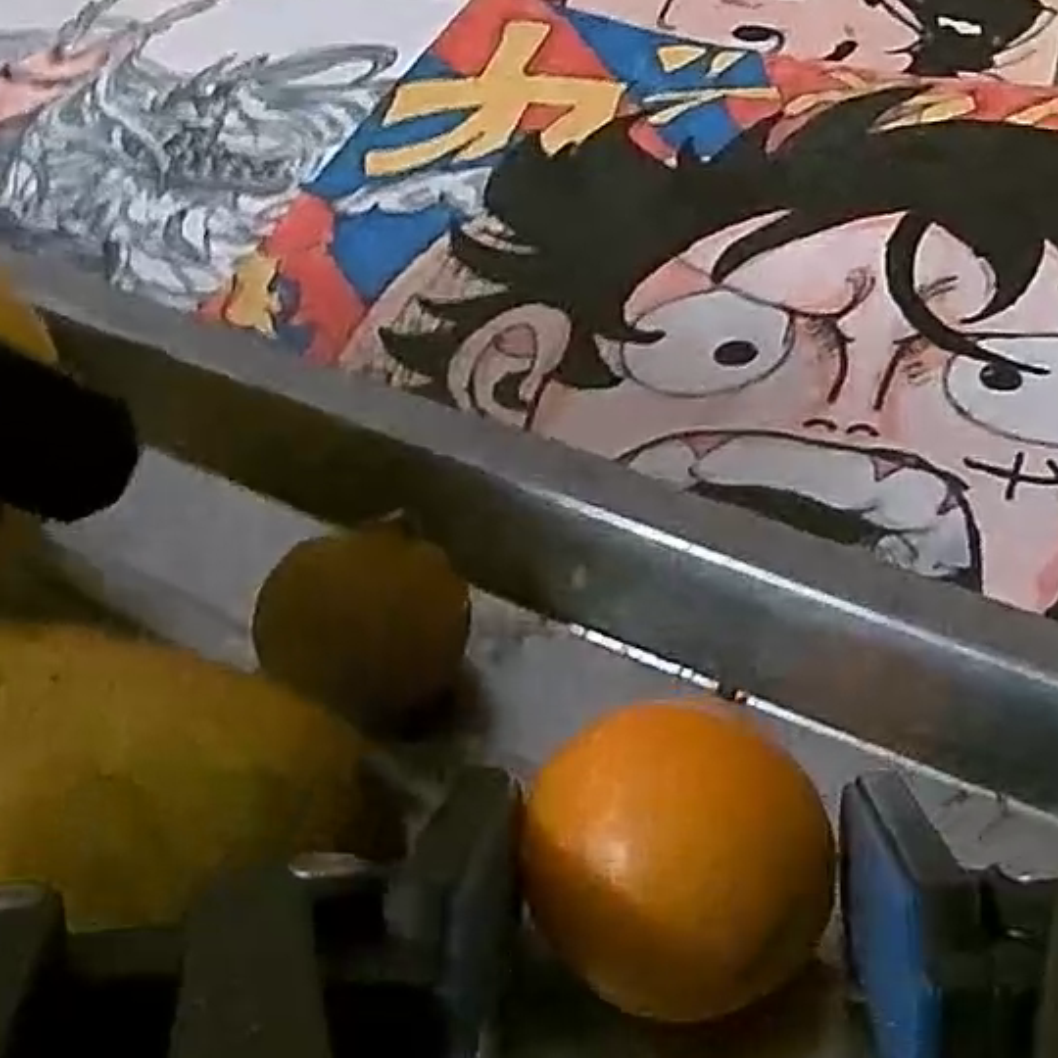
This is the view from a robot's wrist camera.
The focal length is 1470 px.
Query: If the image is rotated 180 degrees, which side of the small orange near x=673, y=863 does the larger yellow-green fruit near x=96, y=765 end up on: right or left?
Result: right
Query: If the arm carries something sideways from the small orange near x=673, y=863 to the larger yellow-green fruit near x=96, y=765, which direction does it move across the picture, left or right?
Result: left
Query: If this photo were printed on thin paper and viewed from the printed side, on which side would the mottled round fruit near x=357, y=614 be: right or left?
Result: left
